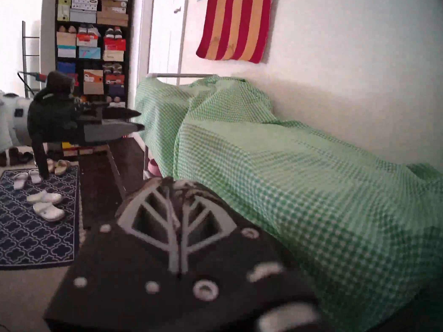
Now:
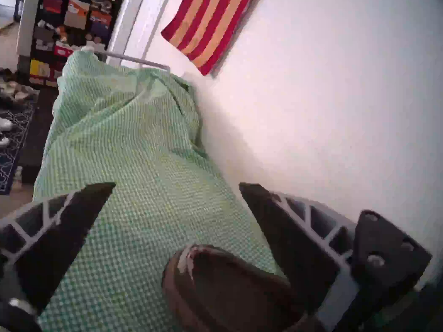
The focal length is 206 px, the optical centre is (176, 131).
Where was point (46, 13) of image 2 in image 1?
hidden
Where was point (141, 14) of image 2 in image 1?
[153, 62]
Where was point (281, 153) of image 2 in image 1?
[361, 79]
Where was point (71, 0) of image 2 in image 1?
[85, 71]
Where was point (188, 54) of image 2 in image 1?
[230, 57]
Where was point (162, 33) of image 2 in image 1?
[196, 54]
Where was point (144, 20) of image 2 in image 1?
[160, 64]
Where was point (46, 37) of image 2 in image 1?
hidden
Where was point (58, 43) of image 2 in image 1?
hidden
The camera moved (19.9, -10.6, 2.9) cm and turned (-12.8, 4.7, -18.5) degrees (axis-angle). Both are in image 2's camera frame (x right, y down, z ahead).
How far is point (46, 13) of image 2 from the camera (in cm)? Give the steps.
Match in image 1: hidden, so can't triangulate
Depth by eye ≈ 167.4 cm
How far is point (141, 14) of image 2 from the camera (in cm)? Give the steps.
Match in image 1: (153, 62)
Lens distortion: too large to triangulate
Depth by eye ≈ 149.6 cm
